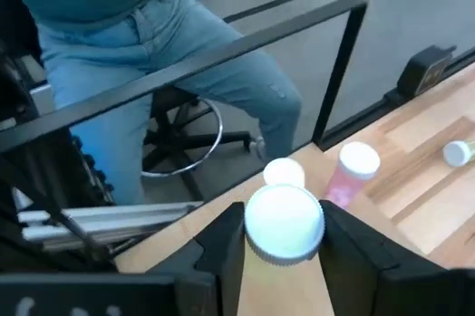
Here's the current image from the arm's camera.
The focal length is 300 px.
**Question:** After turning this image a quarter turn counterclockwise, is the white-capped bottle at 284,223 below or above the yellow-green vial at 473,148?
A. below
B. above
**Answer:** A

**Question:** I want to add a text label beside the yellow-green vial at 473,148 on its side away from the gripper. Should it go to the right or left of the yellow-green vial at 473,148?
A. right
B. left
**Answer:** A

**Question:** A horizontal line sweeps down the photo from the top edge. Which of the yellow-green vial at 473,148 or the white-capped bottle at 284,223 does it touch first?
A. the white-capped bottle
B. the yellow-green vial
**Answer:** B

